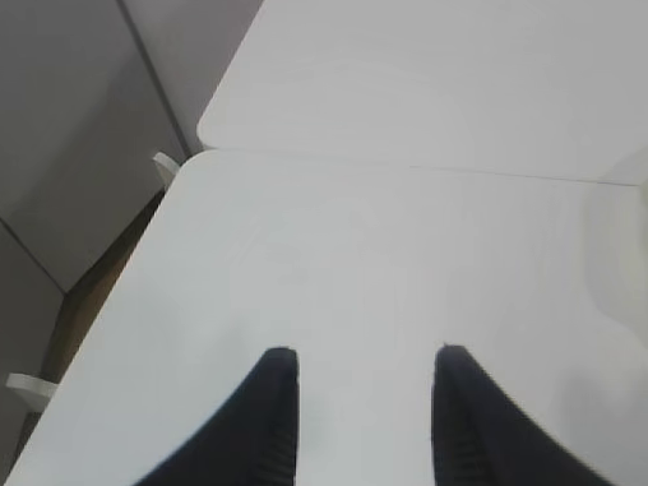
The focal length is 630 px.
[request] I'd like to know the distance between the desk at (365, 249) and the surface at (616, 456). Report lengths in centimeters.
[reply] 18.7
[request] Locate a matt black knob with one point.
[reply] no matt black knob in this image
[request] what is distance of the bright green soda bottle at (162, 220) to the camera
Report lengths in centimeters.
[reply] not found
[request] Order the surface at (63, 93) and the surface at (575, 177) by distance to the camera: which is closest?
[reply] surface at (575, 177)
